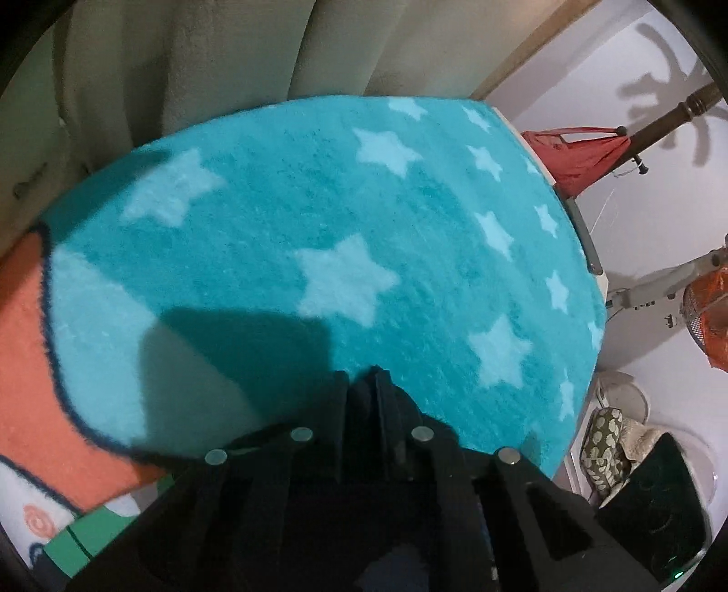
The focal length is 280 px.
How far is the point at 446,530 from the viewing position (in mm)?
42

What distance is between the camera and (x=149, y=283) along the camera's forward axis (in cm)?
10.3

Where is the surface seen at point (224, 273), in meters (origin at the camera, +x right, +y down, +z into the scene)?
(-0.065, -0.015, 0.120)

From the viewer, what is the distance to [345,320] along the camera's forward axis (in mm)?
139

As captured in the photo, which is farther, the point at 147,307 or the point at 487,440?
the point at 487,440

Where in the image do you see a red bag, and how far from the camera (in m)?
(578, 154), 0.395 m

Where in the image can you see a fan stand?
(660,283)

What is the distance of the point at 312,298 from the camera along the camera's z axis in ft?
0.444

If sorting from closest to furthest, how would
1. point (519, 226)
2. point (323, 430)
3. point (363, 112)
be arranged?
point (323, 430) → point (363, 112) → point (519, 226)

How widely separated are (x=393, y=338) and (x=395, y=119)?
0.195 meters

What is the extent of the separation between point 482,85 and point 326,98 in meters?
0.289

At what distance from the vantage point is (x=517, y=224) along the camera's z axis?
24.2 centimetres

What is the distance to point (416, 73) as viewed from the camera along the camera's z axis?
235 mm

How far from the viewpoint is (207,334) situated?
0.111 meters

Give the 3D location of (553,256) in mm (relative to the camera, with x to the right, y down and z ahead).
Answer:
(221, -57, 263)

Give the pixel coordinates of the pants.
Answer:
(364,400)

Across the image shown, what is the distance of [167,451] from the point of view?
0.088m

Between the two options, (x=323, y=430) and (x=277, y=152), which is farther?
(x=277, y=152)

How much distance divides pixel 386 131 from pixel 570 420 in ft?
1.041

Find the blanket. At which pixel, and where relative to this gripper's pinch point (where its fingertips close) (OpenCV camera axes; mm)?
(341, 228), offset (-11, -78, 22)

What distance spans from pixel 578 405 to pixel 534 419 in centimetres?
10.9
